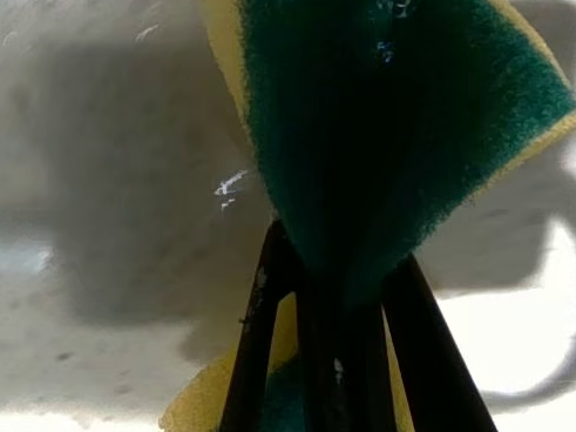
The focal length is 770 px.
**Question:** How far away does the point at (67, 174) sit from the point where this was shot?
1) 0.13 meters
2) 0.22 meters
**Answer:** 1)

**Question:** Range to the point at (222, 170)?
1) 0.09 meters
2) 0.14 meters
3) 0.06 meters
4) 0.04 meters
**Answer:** 2)

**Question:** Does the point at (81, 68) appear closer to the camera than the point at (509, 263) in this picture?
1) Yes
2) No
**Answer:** 1)

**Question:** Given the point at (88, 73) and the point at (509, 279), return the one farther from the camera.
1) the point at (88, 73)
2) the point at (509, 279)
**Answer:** 2)

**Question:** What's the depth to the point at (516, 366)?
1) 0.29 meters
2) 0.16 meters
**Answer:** 2)

